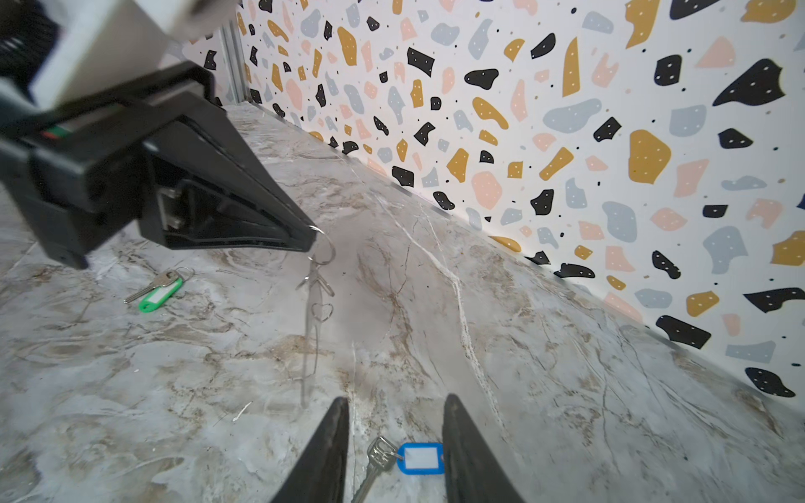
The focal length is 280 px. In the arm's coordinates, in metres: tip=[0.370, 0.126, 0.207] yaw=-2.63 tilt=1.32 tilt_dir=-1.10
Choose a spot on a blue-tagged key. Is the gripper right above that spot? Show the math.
Blue-tagged key: at (416, 458)
Going straight down, the gripper lands: below the image
Gap right in the image ≈ 0.050 m
Gap up in the image ≈ 0.035 m
Image right, in the arm's axes = (cos(yaw), sin(yaw)) = (cos(-2.63), sin(-2.63)) = (-0.872, -0.490)
Image up, in the arm's axes = (-sin(yaw), cos(yaw)) = (0.490, -0.872)
Move = gap right * image right + gap up * image up = 0.050 * (-0.872, -0.490) + 0.035 * (0.490, -0.872) = (-0.026, -0.055) m
New position = tip + move = (0.370, 0.126) + (-0.026, -0.055) = (0.344, 0.071) m
Distance to move = sqrt((-0.026)^2 + (-0.055)^2) = 0.061 m
Lined up (within 0.02 m)? 0.061 >= 0.02, so no
